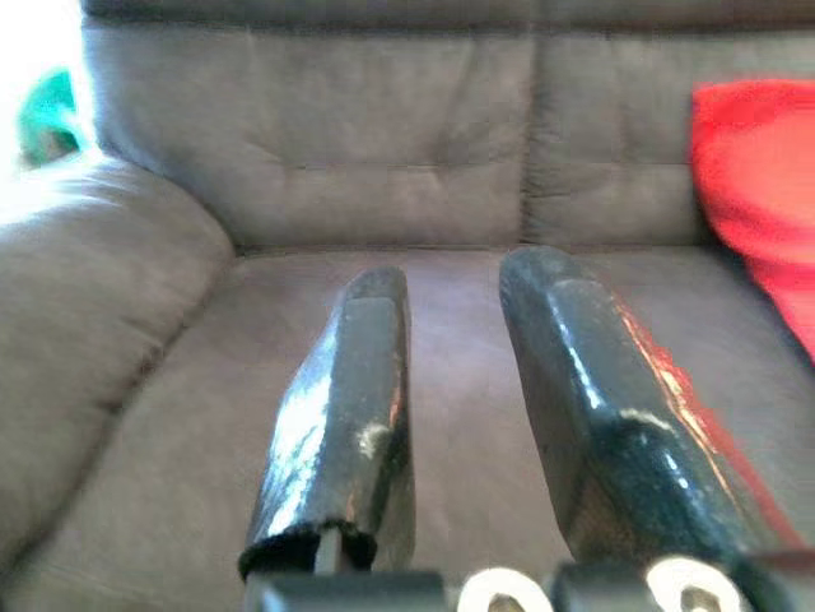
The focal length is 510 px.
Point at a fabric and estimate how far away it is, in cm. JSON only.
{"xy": [609, 179], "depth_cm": 78.4}
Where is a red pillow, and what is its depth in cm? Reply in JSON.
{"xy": [768, 171], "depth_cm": 65.8}
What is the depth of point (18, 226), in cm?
51.3
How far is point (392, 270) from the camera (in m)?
0.089
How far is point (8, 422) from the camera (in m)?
0.362
